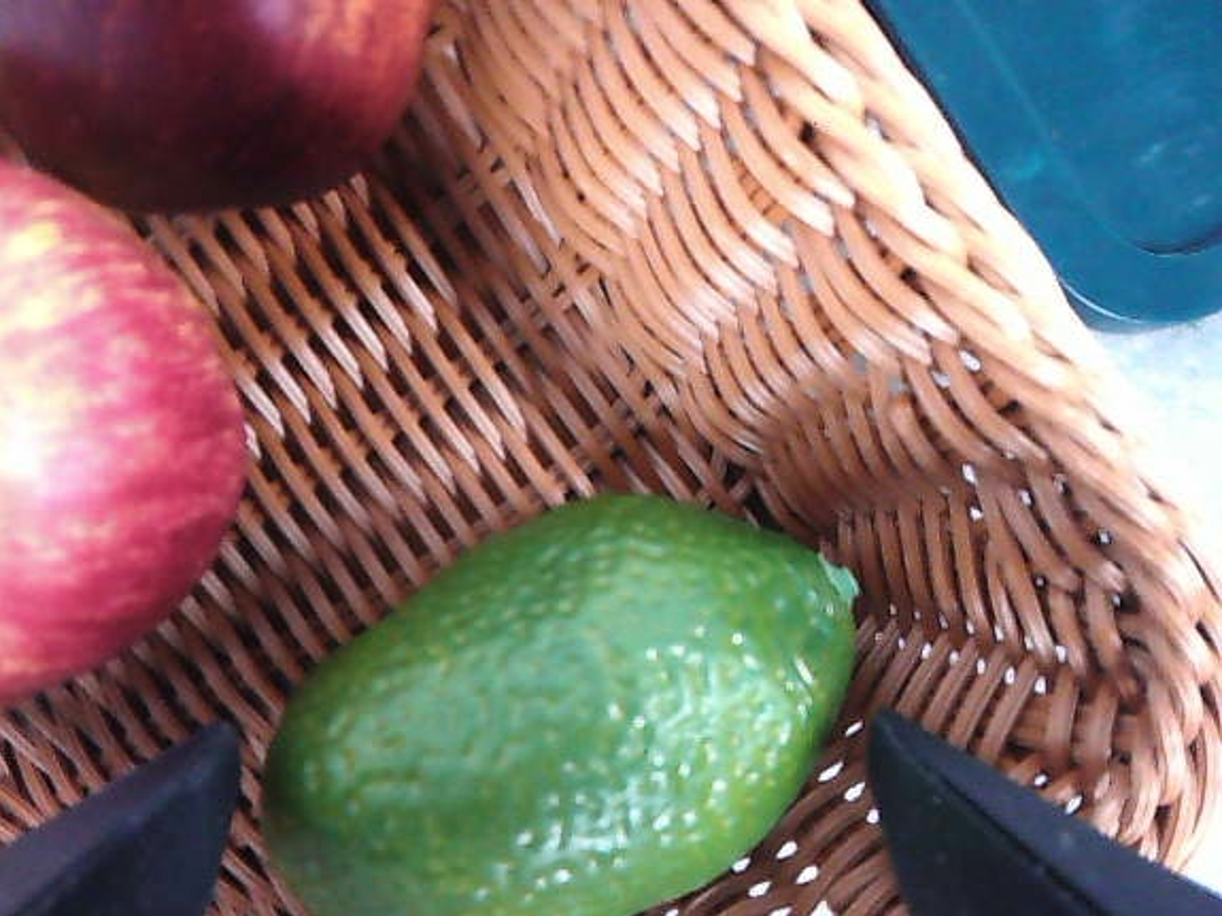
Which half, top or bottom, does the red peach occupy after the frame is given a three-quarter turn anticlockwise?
top
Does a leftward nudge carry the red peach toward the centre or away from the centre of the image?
away from the centre
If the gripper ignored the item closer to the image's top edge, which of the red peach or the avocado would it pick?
the avocado
